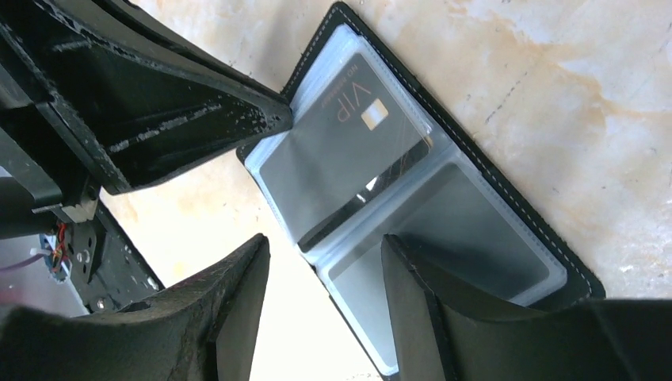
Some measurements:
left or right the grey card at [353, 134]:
Right
